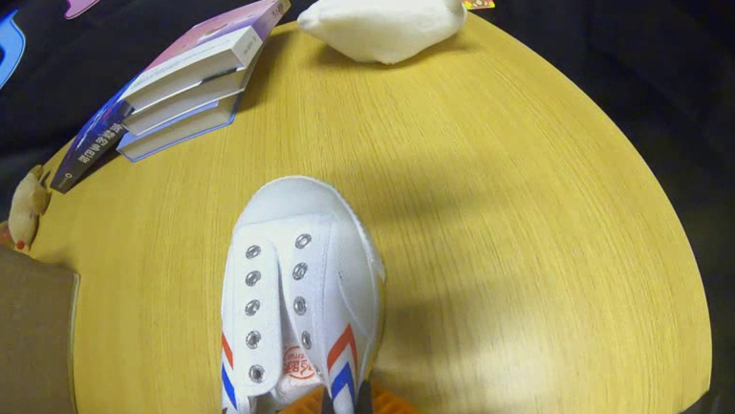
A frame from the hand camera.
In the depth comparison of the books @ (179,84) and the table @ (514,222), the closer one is the table.
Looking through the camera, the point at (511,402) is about 0.12 m away.
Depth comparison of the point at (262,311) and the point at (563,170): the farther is the point at (563,170).
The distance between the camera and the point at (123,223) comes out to 0.27 m.
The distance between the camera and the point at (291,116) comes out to 0.29 m.
